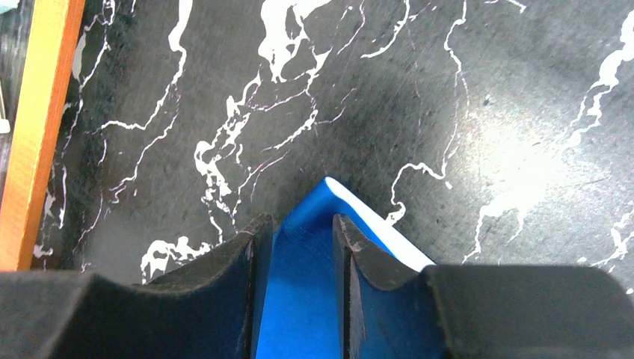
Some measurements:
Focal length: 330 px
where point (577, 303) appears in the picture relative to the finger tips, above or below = Below
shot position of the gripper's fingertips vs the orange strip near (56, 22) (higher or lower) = Lower
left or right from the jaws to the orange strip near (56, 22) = Left
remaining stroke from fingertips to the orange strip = 0.081 m
